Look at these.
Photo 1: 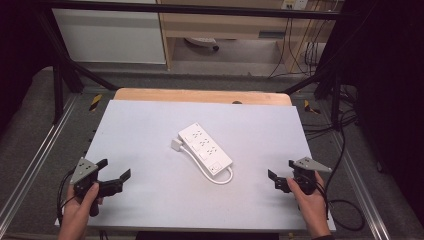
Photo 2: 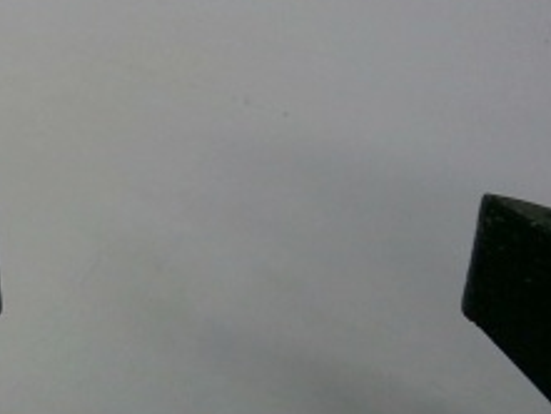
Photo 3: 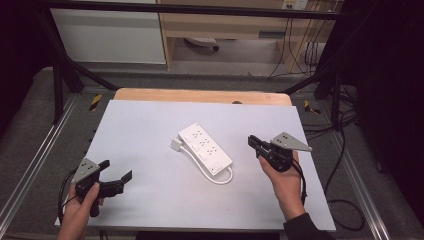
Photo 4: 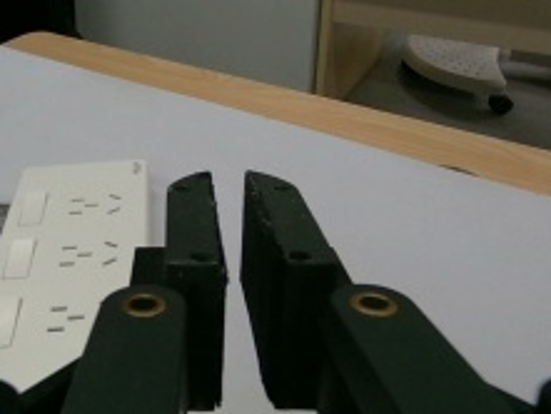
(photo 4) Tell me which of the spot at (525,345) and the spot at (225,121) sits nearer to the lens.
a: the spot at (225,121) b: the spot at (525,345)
b
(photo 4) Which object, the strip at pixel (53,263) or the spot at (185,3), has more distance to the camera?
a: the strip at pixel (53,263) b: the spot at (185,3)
b
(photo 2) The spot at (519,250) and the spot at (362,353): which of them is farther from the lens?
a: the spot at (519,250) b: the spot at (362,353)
b
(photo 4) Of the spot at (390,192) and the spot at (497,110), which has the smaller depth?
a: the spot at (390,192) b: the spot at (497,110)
a
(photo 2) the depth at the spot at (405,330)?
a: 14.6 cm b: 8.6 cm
a
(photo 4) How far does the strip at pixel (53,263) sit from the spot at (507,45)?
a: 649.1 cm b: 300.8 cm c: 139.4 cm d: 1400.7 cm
c
